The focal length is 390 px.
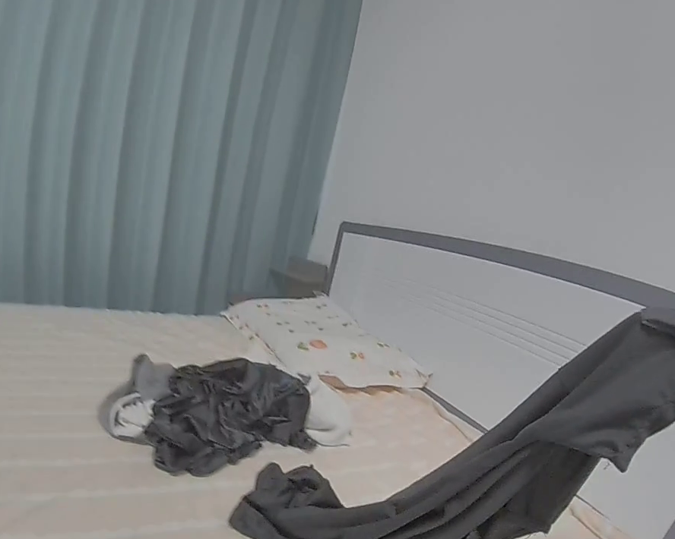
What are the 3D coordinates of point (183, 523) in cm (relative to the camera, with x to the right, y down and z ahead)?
(-18.4, 30.5, 38.7)

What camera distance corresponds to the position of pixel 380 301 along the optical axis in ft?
4.502

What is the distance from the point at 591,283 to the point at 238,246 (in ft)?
4.842

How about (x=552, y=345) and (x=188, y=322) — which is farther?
(x=188, y=322)

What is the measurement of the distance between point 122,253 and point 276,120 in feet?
3.021

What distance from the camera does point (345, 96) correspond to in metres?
1.931

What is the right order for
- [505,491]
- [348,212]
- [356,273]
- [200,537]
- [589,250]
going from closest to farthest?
1. [505,491]
2. [200,537]
3. [589,250]
4. [356,273]
5. [348,212]

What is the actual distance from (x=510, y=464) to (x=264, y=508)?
299mm

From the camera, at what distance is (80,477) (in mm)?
405

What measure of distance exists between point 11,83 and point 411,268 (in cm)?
167.7

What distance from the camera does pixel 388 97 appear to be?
1.613 metres

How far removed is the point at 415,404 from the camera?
1.014 metres

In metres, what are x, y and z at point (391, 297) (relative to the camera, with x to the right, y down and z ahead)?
(0.178, 0.088, 1.330)

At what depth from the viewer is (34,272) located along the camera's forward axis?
1370mm

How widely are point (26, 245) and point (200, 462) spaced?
142.3 cm

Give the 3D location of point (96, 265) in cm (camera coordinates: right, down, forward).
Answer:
(-100.6, -6.5, 150.1)

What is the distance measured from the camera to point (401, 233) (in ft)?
4.450

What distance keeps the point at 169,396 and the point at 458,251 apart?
868 mm

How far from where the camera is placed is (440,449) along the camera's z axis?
783 millimetres

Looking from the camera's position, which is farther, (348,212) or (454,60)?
(348,212)

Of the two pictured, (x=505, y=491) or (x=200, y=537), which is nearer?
(x=505, y=491)

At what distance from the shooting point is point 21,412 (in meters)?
0.501

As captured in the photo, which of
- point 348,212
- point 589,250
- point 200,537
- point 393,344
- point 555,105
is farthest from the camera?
point 348,212
